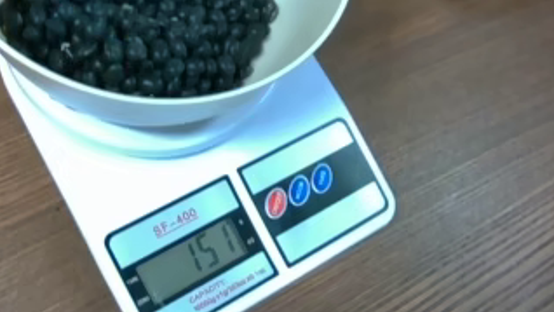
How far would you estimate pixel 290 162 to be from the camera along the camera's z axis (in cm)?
29.1

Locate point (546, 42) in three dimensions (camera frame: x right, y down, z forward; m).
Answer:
(0.182, -0.077, 0.398)

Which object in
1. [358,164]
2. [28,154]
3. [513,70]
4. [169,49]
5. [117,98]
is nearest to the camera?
[117,98]

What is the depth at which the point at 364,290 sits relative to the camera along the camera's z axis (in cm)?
30.3

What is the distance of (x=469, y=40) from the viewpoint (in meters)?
0.379

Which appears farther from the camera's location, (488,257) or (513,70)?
(513,70)

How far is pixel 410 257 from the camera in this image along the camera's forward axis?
31.6cm

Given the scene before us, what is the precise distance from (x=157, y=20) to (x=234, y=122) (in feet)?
0.194

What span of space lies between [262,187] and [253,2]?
0.299ft

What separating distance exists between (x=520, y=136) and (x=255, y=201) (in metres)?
0.187

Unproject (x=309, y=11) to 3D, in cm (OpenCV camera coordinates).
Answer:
(1.4, -6.4, 25.7)

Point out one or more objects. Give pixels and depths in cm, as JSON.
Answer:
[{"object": "scale", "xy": [204, 255], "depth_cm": 26.5}]

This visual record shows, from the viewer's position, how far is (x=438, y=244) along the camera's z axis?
324mm

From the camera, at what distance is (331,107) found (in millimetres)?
307

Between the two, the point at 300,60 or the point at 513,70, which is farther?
the point at 513,70

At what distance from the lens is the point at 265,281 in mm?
273

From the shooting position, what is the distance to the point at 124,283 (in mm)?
250

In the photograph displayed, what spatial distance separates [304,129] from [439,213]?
0.098m
